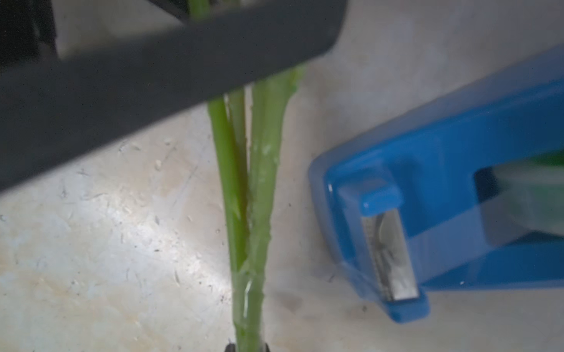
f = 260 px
Q: depth from camera for the surface at (270, 319)
A: Approximately 11.8 centimetres.
Q: What's the camera's distance to the surface at (289, 339)?
A: It's 12.0 centimetres away.
Q: How far from the camera would you say the surface at (550, 339) is?
A: 12.0 centimetres or so.
Q: What's the camera depth reading for the surface at (103, 211)?
A: It's about 10.9 centimetres away.
Q: I want to know how far the surface at (194, 132) is from the camera.
A: Roughly 10.4 centimetres from the viewpoint.
Q: Estimate the camera's range to the surface at (521, 297).
A: I'd estimate 11.7 centimetres.
